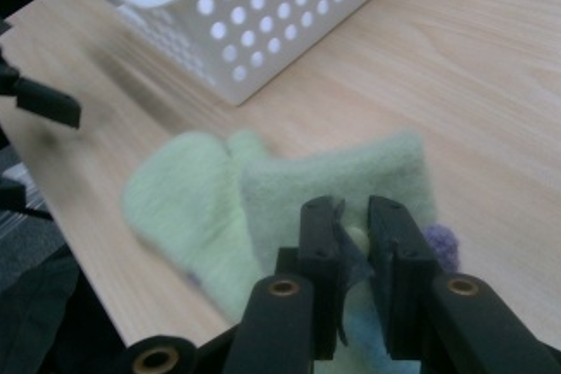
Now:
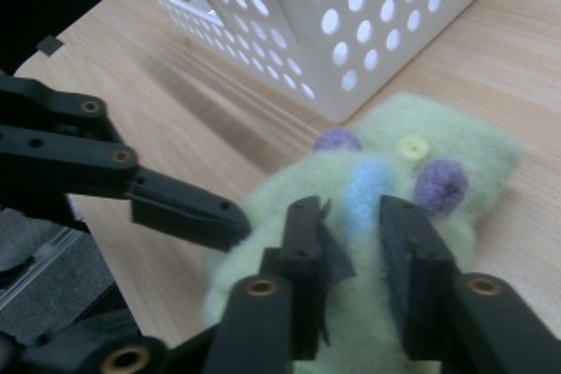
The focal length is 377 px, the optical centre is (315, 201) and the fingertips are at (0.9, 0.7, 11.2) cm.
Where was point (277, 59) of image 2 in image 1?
[186, 55]
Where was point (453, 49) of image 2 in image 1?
[323, 54]
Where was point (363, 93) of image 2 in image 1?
[253, 84]
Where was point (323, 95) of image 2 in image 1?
[221, 84]
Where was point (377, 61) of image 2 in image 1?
[262, 60]
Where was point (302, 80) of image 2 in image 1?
[206, 71]
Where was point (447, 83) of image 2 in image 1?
[316, 79]
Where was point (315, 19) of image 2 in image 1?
[205, 28]
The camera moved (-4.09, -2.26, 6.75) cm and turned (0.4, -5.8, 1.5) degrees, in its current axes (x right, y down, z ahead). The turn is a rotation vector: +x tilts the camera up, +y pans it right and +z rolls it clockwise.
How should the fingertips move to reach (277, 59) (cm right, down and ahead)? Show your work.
In image 1: (186, 55)
Lens distortion: small
Corrected for the turn = (186, 55) rotated by (-0.4, 5.8, -1.5) degrees = (224, 65)
Shift in x = 224 - 277 = -53 px
Pixels from centre = 224 - 315 = -91 px
Depth = (focal length * move right - pixels from centre * move ahead) / shift = (377 * (-4.09) - (-91) * 6.75) / (-53) = (-1541.93 - (-614.25)) / (-53) = -927.68 / (-53) = 17.5 cm
Right of the camera = (x - centre x) * depth / focal length = (277 - 315) * 17.5 / 377 = -1.8 cm
Down from the camera = (y - centre y) * depth / focal length = (59 - 201) * 17.5 / 377 = -6.6 cm
Offset = (right, down, depth) - fingertips = (-1.8, -6.6, 17.5) - (0.9, 0.7, 11.2) = (-2.7, -7.3, 6.3) cm
Between the fingers? no
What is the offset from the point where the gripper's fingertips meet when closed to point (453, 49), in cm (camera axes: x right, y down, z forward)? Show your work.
In image 1: (323, 54)
Lens distortion: small
Corrected for the turn = (323, 54) rotated by (-0.4, 5.8, -1.5) degrees = (357, 55)
Shift in x = 357 - 453 = -96 px
Pixels from centre = 357 - 315 = 42 px
Depth = (focal length * move right - pixels from centre * move ahead) / shift = (377 * (-4.09) - 42 * 6.75) / (-96) = (-1541.93 - 283.5) / (-96) = -1825.43 / (-96) = 19.0 cm
Right of the camera = (x - centre x) * depth / focal length = (453 - 315) * 19.0 / 377 = 7.0 cm
Down from the camera = (y - centre y) * depth / focal length = (49 - 201) * 19.0 / 377 = -7.7 cm
Offset = (right, down, depth) - fingertips = (7.0, -7.7, 19.0) - (0.9, 0.7, 11.2) = (6.1, -8.4, 7.8) cm
Between the fingers? no
